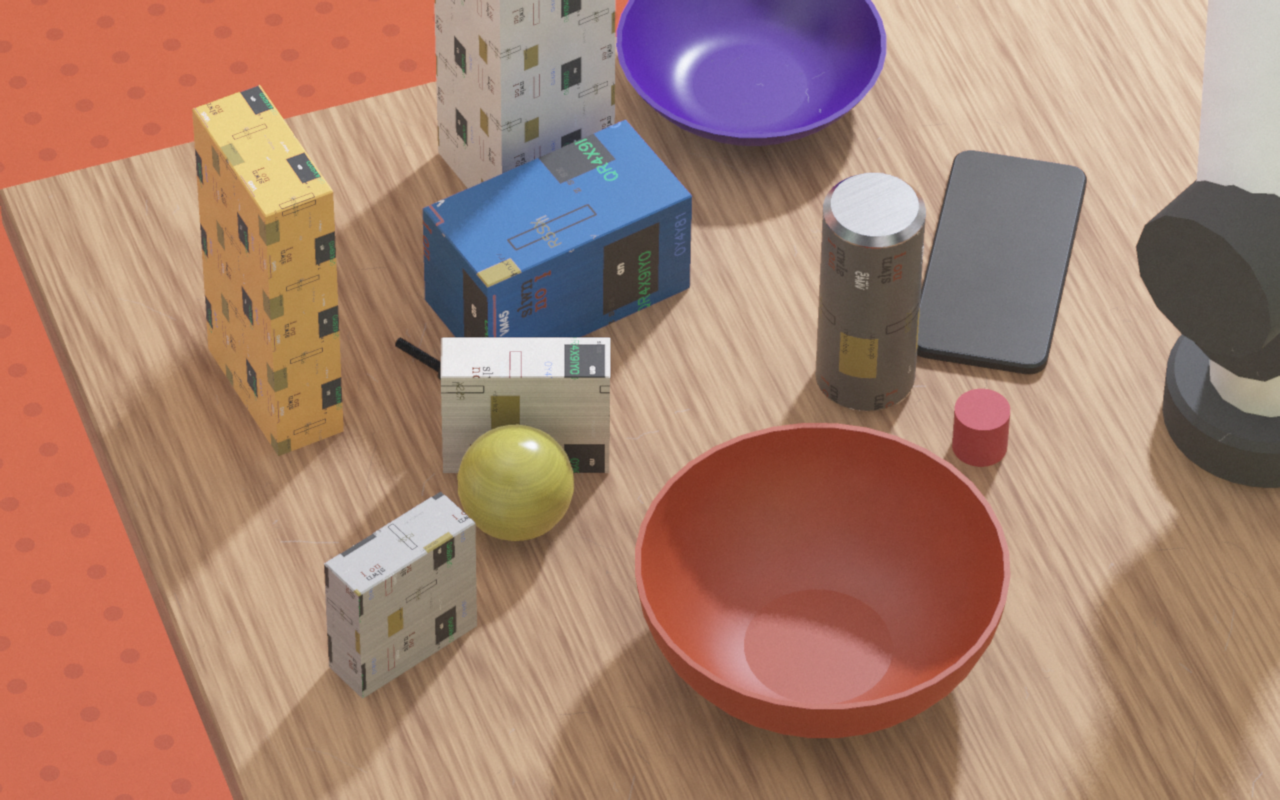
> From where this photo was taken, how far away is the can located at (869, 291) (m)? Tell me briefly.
3.03 m, roughly.
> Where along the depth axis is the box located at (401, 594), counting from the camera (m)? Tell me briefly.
Close to 2.93 m.
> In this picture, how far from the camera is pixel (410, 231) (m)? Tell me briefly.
The camera is 3.19 m from pixel (410, 231).
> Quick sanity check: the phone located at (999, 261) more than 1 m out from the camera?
Yep.
